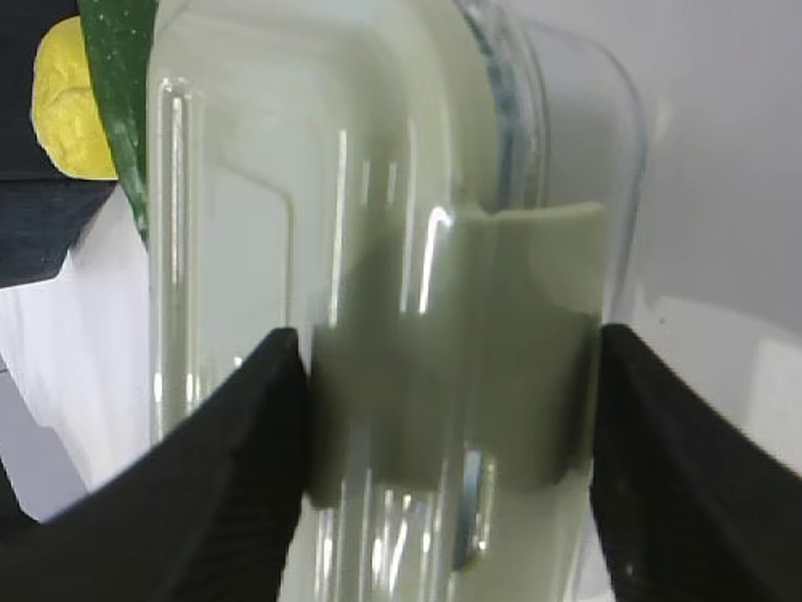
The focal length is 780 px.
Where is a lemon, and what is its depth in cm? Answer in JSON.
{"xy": [74, 100], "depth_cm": 26.7}
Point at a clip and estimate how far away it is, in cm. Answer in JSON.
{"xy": [459, 342], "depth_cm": 9.1}
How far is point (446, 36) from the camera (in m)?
0.09
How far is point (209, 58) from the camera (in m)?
0.12
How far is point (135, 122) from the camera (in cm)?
23.4
